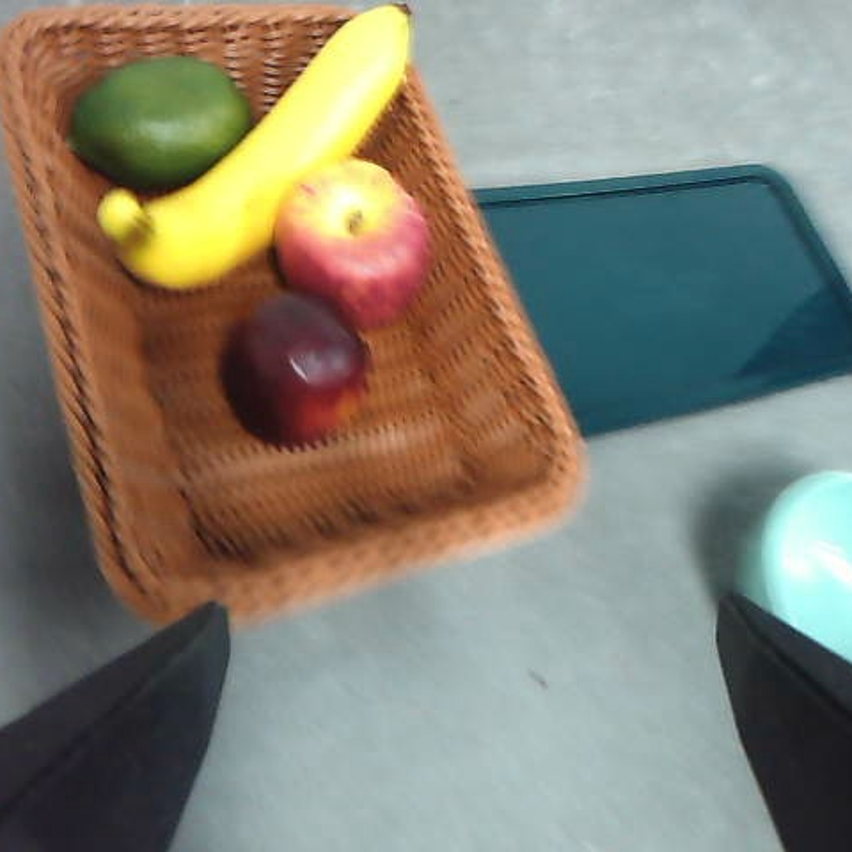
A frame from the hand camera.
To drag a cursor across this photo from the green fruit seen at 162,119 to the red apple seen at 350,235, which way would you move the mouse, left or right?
right

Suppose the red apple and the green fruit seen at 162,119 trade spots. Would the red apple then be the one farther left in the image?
yes

